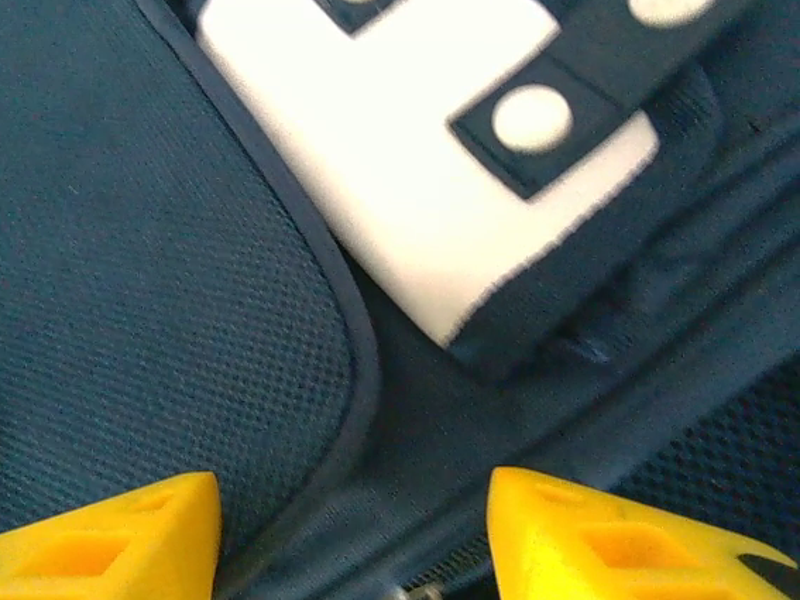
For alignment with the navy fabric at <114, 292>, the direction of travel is left.
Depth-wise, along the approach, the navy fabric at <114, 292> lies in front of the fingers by 42 mm.
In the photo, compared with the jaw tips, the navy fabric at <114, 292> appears higher.
